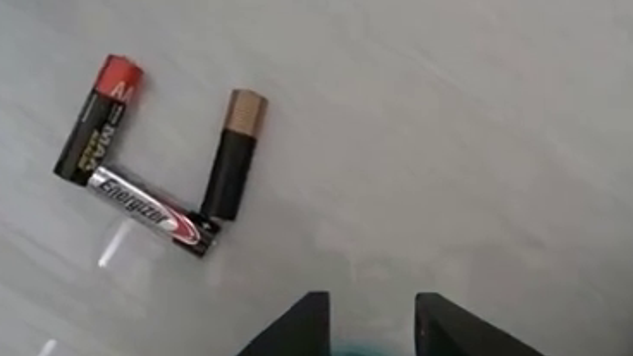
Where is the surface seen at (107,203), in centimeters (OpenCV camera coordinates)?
(-8.0, 1.0, 21.4)

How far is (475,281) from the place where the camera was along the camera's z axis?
0.716 feet

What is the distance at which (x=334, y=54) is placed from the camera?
0.732 ft

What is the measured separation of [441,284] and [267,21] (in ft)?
0.407

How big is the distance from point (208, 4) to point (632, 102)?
0.573ft

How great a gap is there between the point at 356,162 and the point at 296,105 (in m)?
0.032

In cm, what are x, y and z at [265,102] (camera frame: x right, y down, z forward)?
(-1.9, -2.8, 21.3)

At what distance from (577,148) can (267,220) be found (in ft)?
0.419

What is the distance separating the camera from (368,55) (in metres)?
0.224

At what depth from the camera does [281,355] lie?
72 mm

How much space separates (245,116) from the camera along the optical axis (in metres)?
0.208

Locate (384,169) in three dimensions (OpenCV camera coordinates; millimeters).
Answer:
(27, -3, 220)

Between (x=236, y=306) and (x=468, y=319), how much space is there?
0.461ft

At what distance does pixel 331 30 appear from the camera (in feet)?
0.735

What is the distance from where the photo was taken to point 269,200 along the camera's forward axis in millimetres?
218

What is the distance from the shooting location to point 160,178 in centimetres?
21.6

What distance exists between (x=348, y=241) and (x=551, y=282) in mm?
83

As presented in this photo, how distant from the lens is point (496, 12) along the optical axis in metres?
0.227
